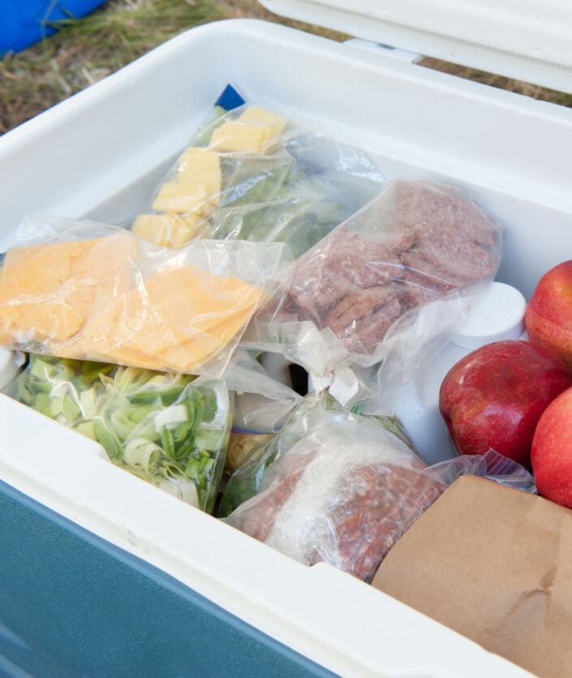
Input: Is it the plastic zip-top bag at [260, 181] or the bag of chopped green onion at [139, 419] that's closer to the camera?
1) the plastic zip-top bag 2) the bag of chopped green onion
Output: 2)
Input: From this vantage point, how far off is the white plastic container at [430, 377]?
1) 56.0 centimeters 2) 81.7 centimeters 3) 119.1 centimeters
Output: 2)
